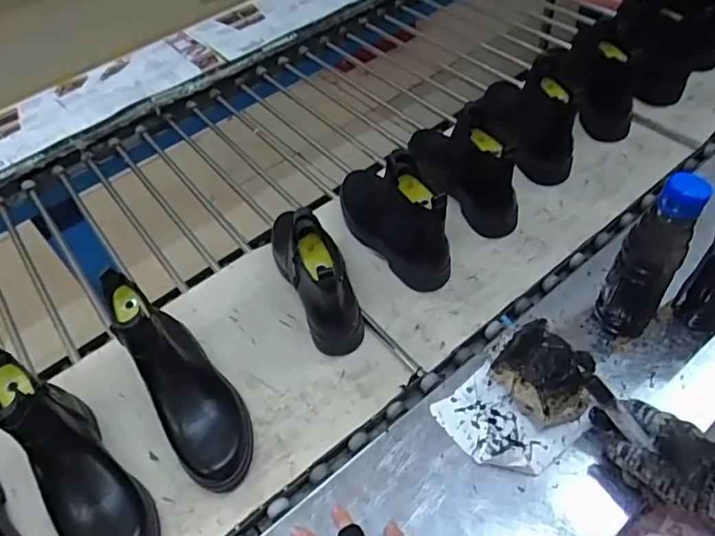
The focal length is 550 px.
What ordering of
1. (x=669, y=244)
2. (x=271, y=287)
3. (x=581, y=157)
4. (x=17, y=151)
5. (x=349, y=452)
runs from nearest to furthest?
(x=669, y=244) < (x=349, y=452) < (x=271, y=287) < (x=581, y=157) < (x=17, y=151)

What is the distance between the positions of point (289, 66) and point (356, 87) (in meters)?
0.191

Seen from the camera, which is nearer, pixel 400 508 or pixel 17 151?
pixel 400 508

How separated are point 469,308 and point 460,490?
25.4 centimetres

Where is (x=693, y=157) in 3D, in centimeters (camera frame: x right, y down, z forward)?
(55.0, -18.2, 89.5)

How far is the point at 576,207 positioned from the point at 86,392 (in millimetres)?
755

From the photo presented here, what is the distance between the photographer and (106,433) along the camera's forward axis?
26.69 inches

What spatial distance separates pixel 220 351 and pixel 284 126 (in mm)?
491

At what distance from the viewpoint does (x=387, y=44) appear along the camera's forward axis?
1242 mm

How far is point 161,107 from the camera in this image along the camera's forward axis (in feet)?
3.554

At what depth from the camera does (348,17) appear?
4.141 feet

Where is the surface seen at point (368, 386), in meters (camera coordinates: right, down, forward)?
(0.014, 0.150, 0.690)

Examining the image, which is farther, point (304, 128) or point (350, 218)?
point (304, 128)

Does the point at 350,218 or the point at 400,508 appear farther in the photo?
the point at 350,218

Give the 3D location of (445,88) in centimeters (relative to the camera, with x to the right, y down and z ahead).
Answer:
(17.7, -35.9, 109.4)

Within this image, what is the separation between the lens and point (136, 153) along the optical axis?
1.064 m

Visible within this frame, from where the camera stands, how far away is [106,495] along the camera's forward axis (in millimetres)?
575

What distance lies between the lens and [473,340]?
0.720m

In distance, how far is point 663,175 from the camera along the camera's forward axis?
2.871 ft

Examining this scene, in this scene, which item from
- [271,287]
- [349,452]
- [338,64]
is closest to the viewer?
[349,452]

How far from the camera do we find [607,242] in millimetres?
798

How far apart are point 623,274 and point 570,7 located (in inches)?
36.83

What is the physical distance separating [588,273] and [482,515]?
0.349 metres
